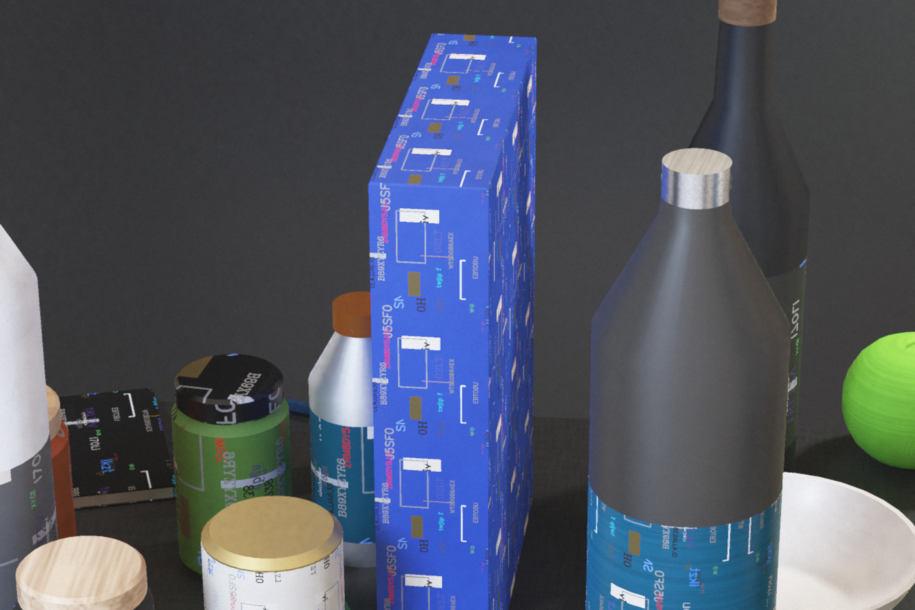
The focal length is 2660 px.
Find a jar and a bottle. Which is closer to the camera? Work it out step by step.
Jar: at (226, 441), depth ≈ 138.4 cm
Bottle: at (688, 411), depth ≈ 114.7 cm
Comparison: 114.7 < 138.4
Closer: bottle
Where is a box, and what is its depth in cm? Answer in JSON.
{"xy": [454, 327], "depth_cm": 123.6}
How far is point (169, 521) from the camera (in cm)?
148.6
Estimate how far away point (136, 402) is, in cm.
159.6
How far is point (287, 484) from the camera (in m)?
1.420
